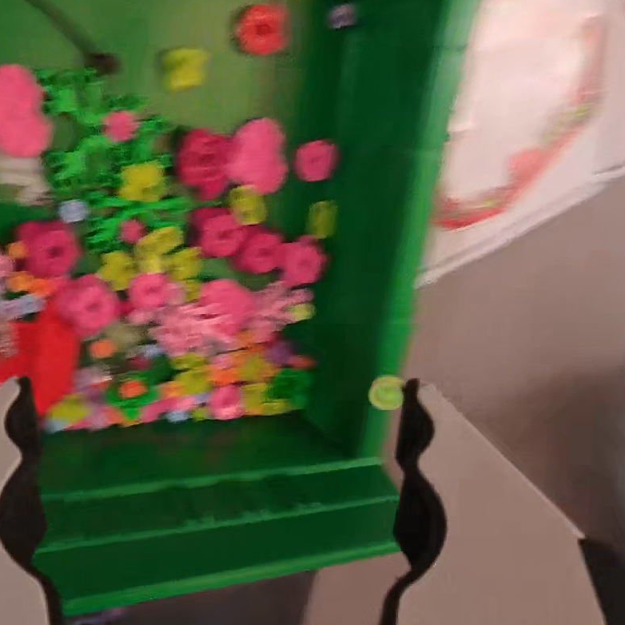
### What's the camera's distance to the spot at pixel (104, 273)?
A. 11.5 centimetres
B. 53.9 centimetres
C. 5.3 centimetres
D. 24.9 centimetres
D. 24.9 centimetres

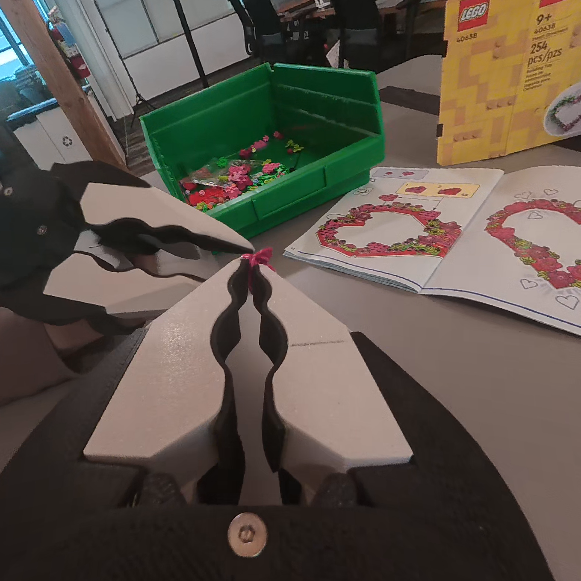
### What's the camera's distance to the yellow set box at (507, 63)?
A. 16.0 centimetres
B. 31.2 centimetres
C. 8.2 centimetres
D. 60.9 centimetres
B. 31.2 centimetres

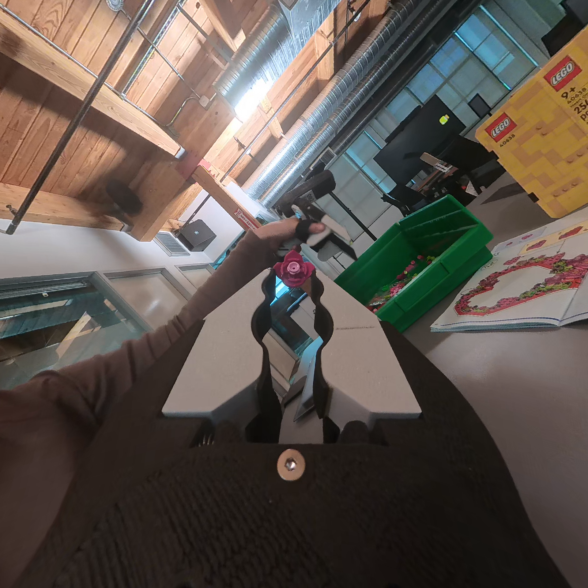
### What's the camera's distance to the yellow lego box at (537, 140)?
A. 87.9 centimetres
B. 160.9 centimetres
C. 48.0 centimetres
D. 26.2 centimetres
D. 26.2 centimetres

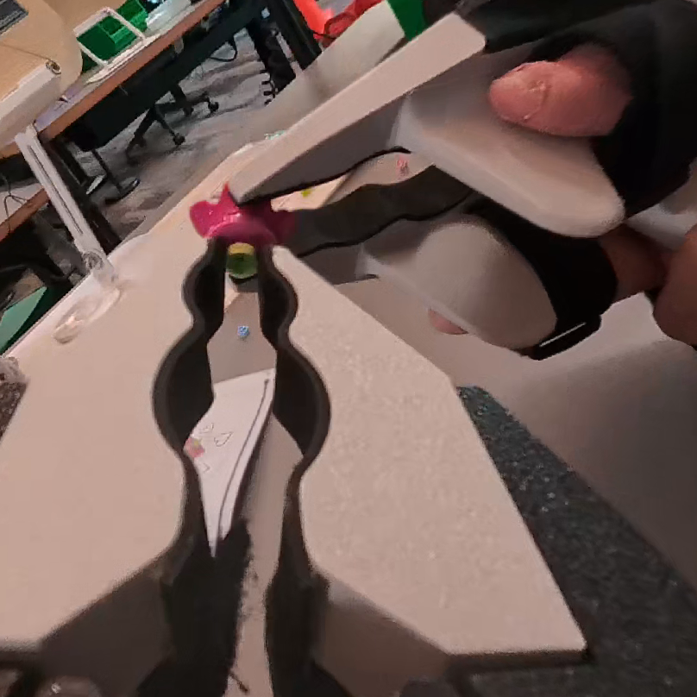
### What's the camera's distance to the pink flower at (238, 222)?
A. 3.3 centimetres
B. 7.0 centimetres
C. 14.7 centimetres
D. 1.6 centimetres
C. 14.7 centimetres

